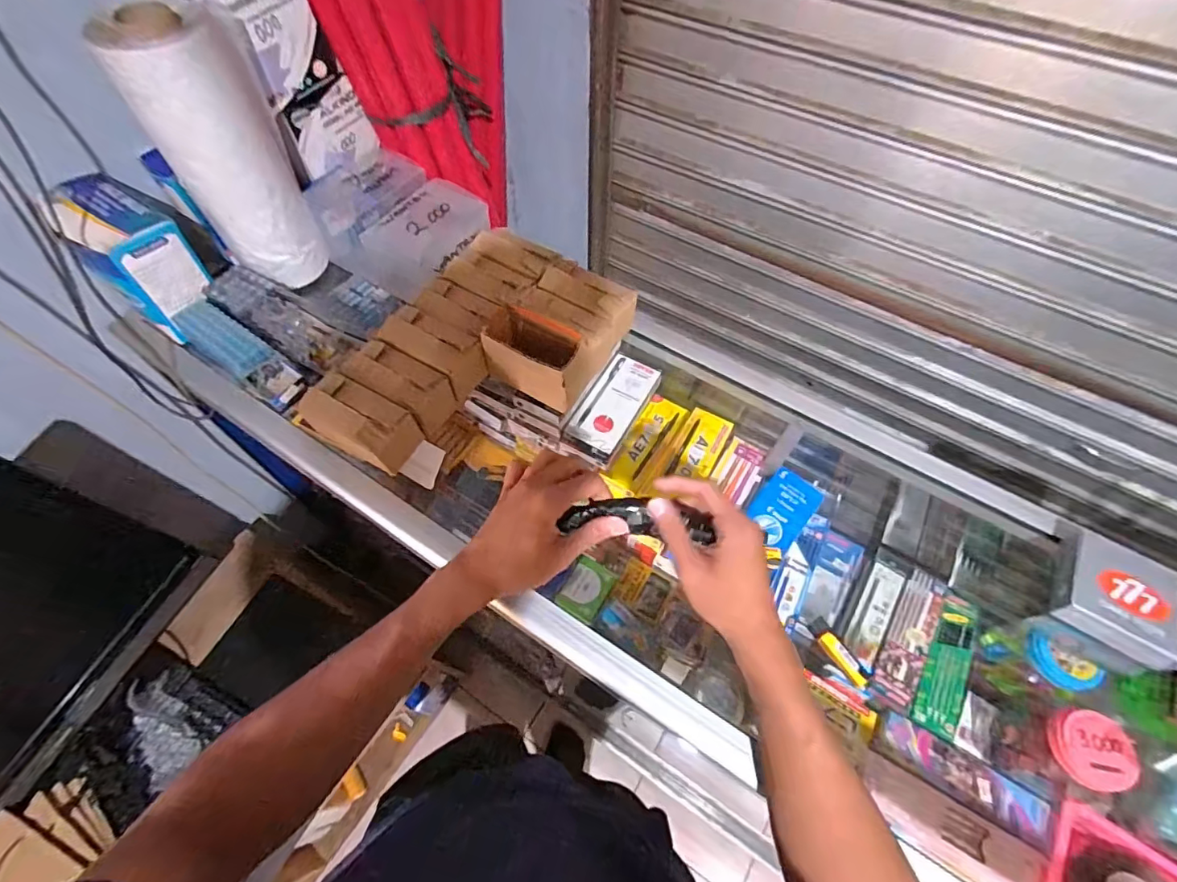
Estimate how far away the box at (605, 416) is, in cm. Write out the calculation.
Opposite edges: (639, 361), (579, 449)
Real size ≈ 13.7 cm
Apparent size = sqrt((639 - 579)^2 + (449 - 361)^2) = 107 px
Focal length ≈ 510 px
Distance from the camera = focal length * real size / apparent size = 510 * 13.7 / 107 = 65.3 cm
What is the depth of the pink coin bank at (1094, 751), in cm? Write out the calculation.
Opposite edges: (1050, 751), (1136, 751)
Real size ≈ 8.5 cm
Apparent size = 1136 - 1050 = 86 px
Distance from the camera = focal length * real size / apparent size = 510 * 8.5 / 86 = 50.4 cm
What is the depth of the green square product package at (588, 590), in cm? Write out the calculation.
Opposite edges: (602, 564), (570, 615)
Real size ≈ 10.1 cm
Apparent size = sqrt((602 - 570)^2 + (615 - 564)^2) = 60 px
Distance from the camera = focal length * real size / apparent size = 510 * 10.1 / 60 = 85.8 cm
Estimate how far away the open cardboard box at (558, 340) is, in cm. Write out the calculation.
Opposite edges: (594, 273), (516, 389)
Real size ≈ 15.4 cm
Apparent size = sqrt((594 - 516)^2 + (389 - 273)^2) = 140 px
Distance from the camera = focal length * real size / apparent size = 510 * 15.4 / 140 = 56.1 cm
